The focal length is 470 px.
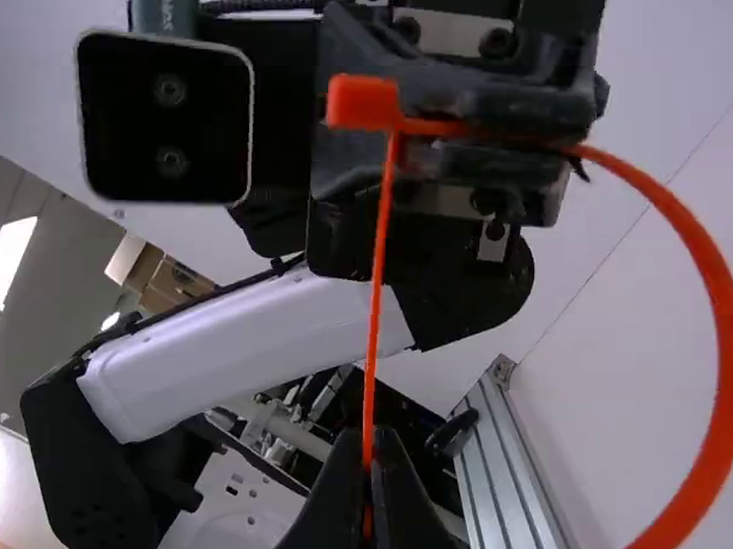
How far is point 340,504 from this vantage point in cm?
6.3

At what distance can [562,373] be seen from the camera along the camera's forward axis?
2.199ft

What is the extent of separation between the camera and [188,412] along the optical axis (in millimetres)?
258

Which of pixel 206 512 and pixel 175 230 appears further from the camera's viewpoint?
pixel 175 230

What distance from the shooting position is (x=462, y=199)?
126 mm

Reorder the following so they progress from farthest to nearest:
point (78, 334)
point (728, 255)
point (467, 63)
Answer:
point (78, 334) > point (728, 255) > point (467, 63)

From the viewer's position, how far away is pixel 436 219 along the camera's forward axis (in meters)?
0.148

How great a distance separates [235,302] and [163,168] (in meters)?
0.127

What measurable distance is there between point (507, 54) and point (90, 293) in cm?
427.8

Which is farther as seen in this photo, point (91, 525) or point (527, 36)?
point (91, 525)

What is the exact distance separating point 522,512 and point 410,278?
495mm

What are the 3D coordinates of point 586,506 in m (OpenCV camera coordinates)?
(0.239, 0.253, 0.502)

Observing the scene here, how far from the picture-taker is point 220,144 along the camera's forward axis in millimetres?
129

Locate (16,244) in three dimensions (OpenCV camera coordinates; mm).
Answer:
(-2064, -176, 2749)

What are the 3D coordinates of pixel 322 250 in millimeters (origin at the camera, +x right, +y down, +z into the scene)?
(-13, -7, 137)

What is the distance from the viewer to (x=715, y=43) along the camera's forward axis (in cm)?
64.0

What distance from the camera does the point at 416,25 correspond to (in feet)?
0.357

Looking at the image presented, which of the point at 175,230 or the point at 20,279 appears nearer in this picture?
the point at 175,230

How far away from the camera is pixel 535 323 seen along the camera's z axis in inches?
30.27

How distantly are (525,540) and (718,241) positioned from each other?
0.412 m

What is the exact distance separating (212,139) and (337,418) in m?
1.873

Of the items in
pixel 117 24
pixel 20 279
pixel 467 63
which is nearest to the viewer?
pixel 467 63

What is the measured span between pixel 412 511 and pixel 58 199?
133.87 inches
